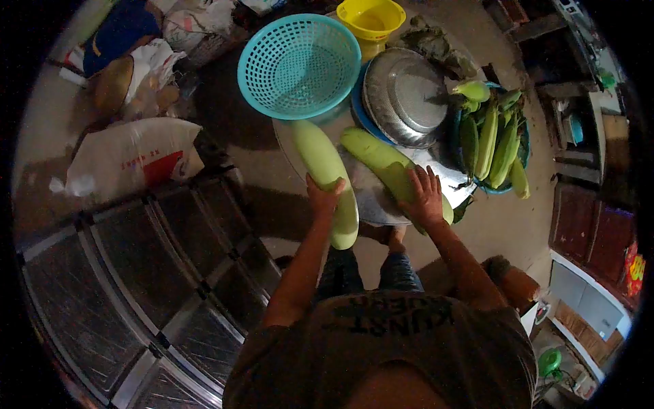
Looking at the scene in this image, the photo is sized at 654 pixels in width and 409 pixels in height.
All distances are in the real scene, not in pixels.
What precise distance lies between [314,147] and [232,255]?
61.4cm

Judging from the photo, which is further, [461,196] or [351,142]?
[461,196]

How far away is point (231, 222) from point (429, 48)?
1.093 metres

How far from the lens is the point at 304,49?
0.517m

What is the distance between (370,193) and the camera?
0.643m

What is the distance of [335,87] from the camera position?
1.772 ft

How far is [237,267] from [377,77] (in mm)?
848

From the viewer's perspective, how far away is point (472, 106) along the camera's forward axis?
41.9 cm

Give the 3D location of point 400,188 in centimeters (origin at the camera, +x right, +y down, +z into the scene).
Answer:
(18.3, -4.7, 54.1)

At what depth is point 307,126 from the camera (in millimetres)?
502

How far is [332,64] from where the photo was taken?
52.6 cm

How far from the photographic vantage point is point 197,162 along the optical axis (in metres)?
0.757

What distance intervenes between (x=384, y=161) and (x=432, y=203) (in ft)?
0.536

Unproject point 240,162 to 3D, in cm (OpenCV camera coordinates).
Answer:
(-58.0, -28.0, 122.9)

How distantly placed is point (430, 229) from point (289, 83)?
565 millimetres

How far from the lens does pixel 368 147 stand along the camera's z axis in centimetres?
52.0

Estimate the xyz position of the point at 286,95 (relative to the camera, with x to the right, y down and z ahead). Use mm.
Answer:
(-136, -332, 559)

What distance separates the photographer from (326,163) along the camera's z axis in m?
0.516

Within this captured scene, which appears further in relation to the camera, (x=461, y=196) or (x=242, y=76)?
(x=461, y=196)

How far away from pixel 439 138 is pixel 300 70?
47.5cm
